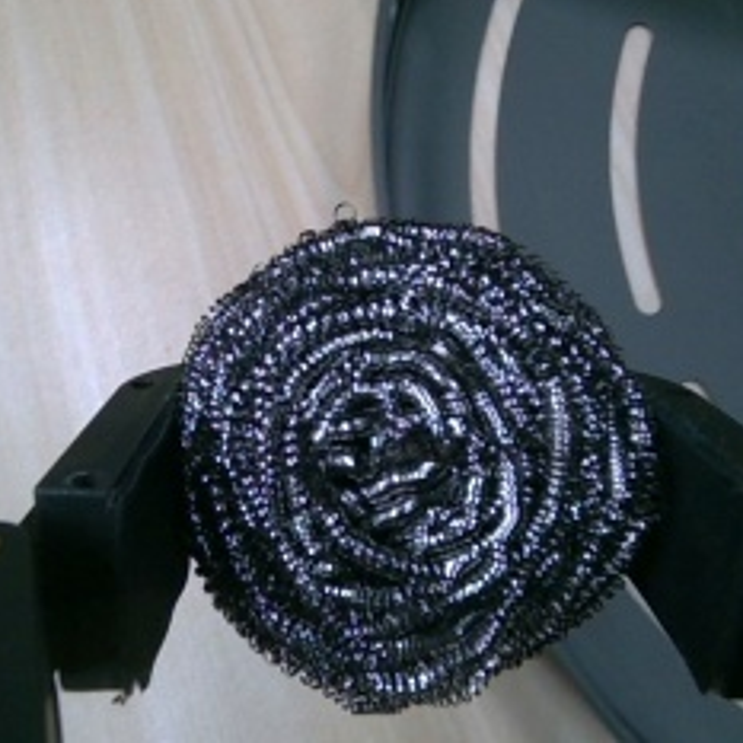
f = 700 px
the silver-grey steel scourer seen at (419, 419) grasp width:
5.3 cm
